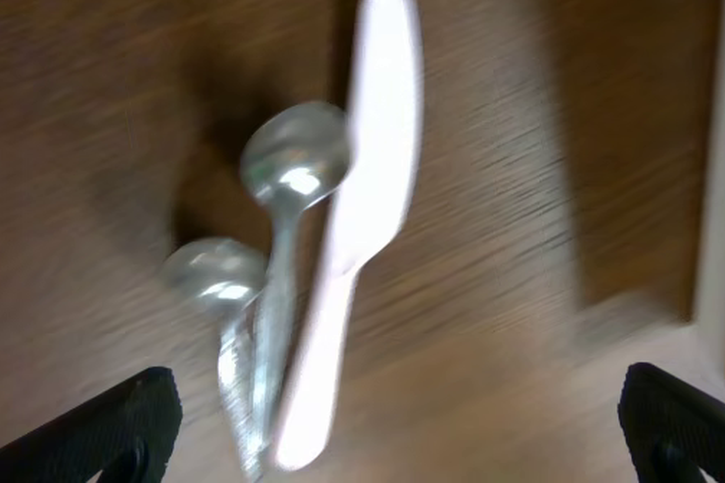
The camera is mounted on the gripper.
Prompt: Need the left-right offset of the white utensil handle seen at <309, 391> wrt the fingertips. Roughly is fine.
Response: It's 3 cm left.

Prompt: What's the gripper-frame vertical offset between the gripper's line and the spoon seen at <297, 151>? Roughly is fine.
Response: Estimate: 4 cm up.

Prompt: Under 3 cm from my fingertips to the white plastic knife? Return a boolean.
Response: false

Prompt: What is the remaining forward travel for the fingers to reach the white utensil handle seen at <309, 391>? Roughly is fine.
Response: 6 cm.

Prompt: Do you need to move left to be aligned with the spoon seen at <297, 151>? Return a boolean.
Response: true

